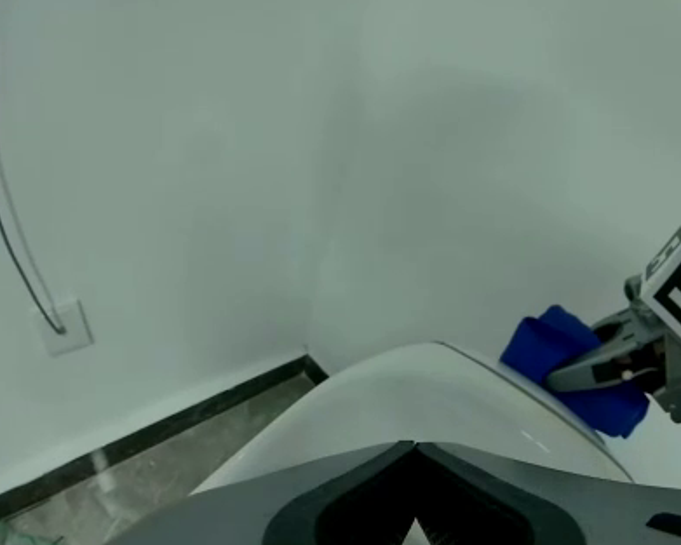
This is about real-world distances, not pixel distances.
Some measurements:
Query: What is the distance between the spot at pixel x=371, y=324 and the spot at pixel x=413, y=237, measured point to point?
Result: approximately 9.6 inches
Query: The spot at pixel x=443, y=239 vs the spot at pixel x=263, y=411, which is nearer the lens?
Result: the spot at pixel x=443, y=239
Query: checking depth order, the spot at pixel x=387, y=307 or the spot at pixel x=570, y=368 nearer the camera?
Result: the spot at pixel x=570, y=368
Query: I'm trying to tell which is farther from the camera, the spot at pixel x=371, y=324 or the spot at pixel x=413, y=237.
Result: the spot at pixel x=371, y=324
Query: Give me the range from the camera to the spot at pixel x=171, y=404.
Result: approximately 23.3 inches
